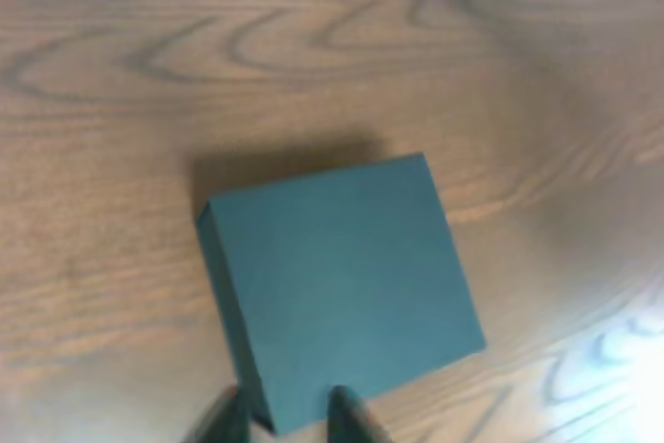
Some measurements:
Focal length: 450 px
the container at pixel (340, 287) left or right of hand: Right
TCP approach offset of the container at pixel (340, 287): 235mm
